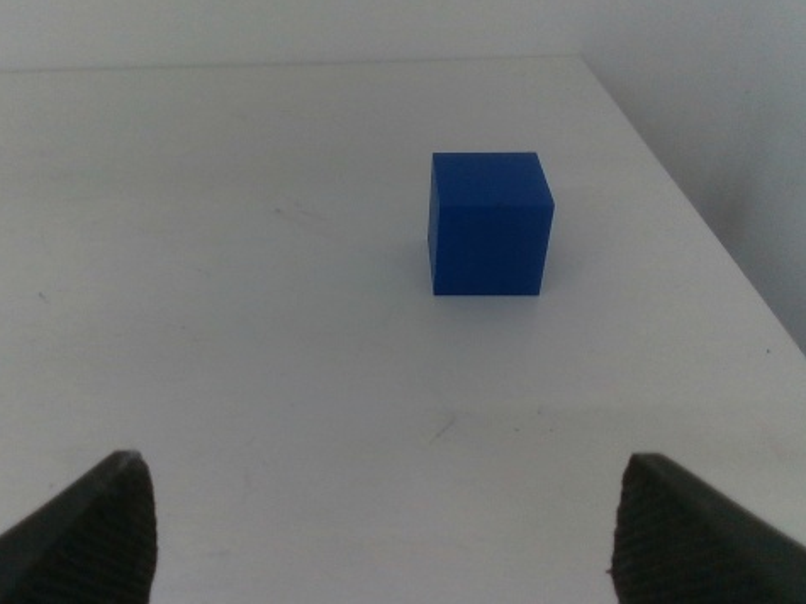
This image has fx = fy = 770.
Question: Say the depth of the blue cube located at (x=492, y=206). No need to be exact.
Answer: 34 cm.

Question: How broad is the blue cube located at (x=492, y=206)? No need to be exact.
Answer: 5 cm.

